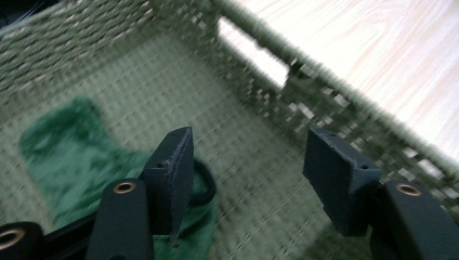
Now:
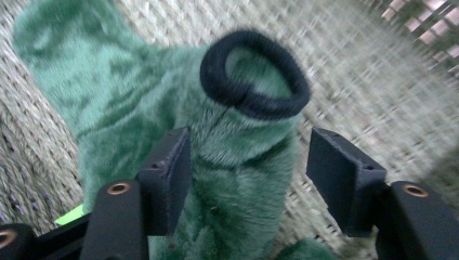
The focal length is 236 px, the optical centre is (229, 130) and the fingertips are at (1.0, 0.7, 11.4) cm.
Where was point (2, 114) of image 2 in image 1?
out of view
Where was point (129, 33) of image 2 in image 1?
[108, 140]
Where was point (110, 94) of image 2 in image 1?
[87, 184]
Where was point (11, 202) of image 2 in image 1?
out of view
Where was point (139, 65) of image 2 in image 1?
[112, 163]
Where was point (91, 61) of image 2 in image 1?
[76, 158]
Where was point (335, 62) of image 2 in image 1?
[250, 162]
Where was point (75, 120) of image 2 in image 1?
[56, 203]
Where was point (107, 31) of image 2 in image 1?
[92, 139]
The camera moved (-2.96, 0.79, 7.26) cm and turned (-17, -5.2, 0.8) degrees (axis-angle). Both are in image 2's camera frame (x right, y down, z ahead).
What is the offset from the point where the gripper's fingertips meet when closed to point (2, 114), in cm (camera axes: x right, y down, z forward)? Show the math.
Same point in image 1: out of view, so can't triangulate
Depth ≈ 18.5 cm
Right of the camera ≈ -18.0 cm
Down from the camera ≈ -1.3 cm
From the fingertips = (right, down, depth) - fingertips = (-18.0, -1.3, 18.5) - (1.0, 0.7, 11.4) = (-19.0, -2.0, 7.1) cm
Between the fingers? no
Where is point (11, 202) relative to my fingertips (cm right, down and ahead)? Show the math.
Same point in image 1: out of view, so can't triangulate
Depth ≈ 17.0 cm
Right of the camera ≈ -15.9 cm
Down from the camera ≈ 5.2 cm
From the fingertips = (right, down, depth) - fingertips = (-15.9, 5.2, 17.0) - (1.0, 0.7, 11.4) = (-16.9, 4.5, 5.6) cm
Between the fingers? no
